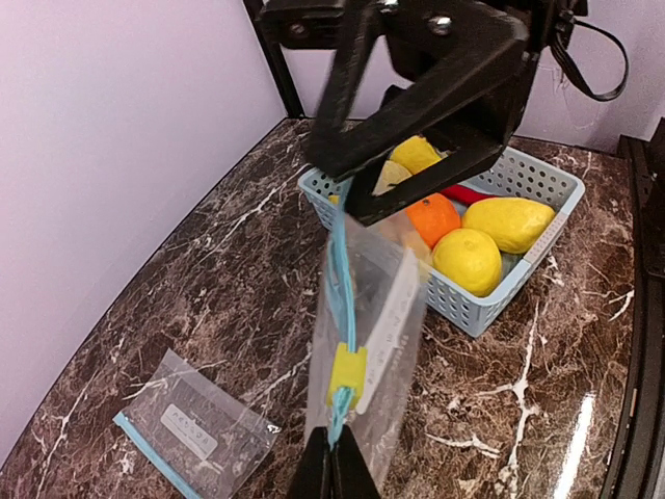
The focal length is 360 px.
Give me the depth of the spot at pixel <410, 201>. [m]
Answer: 0.16 m.
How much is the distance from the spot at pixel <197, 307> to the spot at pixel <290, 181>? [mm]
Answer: 267 mm.
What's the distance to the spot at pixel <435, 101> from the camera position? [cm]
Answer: 9 cm.
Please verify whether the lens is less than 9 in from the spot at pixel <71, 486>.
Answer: No.
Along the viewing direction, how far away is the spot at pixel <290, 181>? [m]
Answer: 0.61 m.
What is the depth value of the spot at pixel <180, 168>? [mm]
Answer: 630 mm.
